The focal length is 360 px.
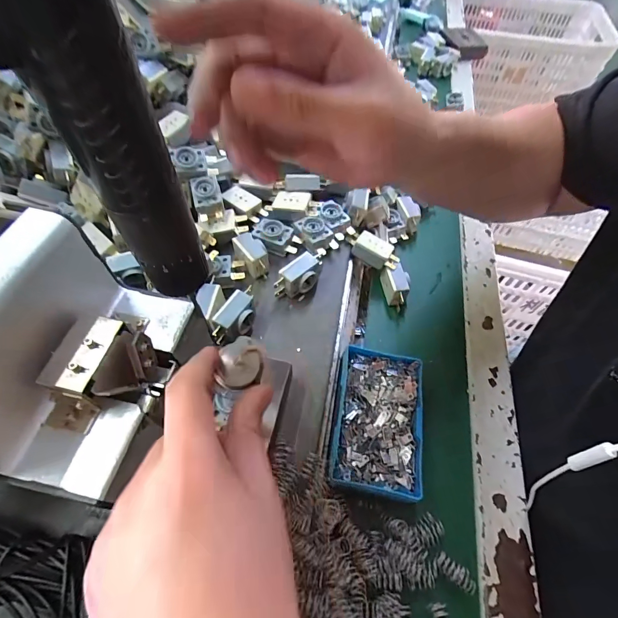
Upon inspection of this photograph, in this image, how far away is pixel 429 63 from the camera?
646 millimetres

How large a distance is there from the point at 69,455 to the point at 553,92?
1586mm

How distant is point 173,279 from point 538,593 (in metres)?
0.325

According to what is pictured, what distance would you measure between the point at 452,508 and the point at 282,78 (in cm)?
31.1

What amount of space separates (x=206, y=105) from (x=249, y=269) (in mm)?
210

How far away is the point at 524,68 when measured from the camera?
119.1cm

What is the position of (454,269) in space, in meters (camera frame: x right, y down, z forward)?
(0.167, -0.045, 0.412)

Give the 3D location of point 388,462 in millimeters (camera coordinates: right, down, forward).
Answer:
(64, 123, 289)

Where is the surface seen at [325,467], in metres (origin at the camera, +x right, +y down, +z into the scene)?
(0.012, 0.117, 0.265)

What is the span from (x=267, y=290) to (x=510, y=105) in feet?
4.363

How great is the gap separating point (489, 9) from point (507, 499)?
1.745m

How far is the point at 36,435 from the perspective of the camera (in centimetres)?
19.6

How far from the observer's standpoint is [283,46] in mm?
157

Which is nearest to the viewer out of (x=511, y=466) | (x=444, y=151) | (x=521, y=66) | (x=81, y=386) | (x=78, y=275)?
(x=81, y=386)

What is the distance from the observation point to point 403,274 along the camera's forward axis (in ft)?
1.241

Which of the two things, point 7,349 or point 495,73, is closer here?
point 7,349

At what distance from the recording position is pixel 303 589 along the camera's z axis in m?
0.219

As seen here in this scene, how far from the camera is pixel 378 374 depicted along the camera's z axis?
322 mm

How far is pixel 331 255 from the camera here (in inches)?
14.47

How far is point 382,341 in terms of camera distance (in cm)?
35.9

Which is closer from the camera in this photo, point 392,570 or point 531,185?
point 392,570

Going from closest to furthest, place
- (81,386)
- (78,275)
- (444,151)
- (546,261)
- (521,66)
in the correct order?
1. (81,386)
2. (444,151)
3. (78,275)
4. (546,261)
5. (521,66)

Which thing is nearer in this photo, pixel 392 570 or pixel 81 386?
pixel 81 386
